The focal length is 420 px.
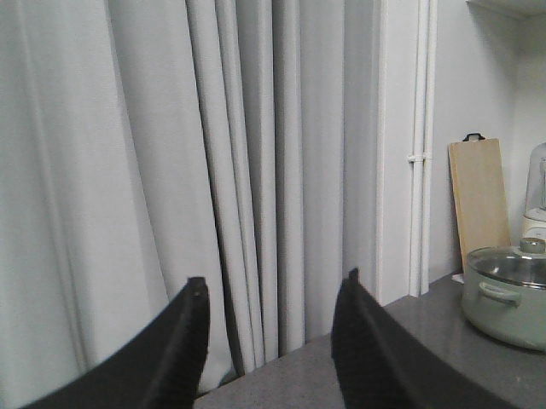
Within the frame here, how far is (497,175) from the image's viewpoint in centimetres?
127.6

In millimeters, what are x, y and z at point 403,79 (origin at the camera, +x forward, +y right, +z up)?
(971, 300, 248)

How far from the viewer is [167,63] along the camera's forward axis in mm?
622

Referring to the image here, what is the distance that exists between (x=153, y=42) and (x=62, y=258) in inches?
12.88

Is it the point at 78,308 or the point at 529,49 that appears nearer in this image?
the point at 78,308

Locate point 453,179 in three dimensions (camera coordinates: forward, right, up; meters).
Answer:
(1.138, 0.484, 0.022)

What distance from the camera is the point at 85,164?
54.6 centimetres

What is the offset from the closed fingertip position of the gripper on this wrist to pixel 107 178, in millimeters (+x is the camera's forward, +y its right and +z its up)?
(441, -219, 45)

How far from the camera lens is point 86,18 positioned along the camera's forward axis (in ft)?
1.709

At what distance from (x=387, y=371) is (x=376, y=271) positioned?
37.79 inches

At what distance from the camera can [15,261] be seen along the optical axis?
0.507 metres

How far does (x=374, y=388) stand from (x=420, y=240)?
41.25 inches

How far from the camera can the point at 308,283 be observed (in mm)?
876

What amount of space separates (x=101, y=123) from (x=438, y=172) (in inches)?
33.71

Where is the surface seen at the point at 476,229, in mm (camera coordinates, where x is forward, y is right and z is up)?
(1174, 562, -117)

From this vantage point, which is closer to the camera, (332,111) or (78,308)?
(78,308)

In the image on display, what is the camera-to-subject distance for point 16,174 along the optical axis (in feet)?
1.697

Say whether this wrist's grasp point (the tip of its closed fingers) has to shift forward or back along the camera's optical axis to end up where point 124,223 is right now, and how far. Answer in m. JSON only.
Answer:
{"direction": "forward", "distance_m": 0.457}

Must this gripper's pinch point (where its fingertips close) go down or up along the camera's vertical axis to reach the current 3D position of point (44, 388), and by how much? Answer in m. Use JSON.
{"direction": "down", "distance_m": 0.220}

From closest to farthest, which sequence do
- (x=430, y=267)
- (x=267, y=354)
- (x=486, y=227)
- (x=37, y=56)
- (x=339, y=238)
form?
1. (x=37, y=56)
2. (x=267, y=354)
3. (x=339, y=238)
4. (x=430, y=267)
5. (x=486, y=227)

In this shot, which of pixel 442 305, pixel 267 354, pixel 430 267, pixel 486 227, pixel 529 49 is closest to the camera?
pixel 267 354

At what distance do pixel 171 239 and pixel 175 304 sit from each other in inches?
23.66

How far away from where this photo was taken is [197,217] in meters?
0.685

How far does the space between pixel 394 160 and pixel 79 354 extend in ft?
2.435

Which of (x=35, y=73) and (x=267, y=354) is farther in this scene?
(x=267, y=354)

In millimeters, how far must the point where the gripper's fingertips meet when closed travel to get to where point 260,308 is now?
708

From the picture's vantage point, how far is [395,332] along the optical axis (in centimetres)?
8.6
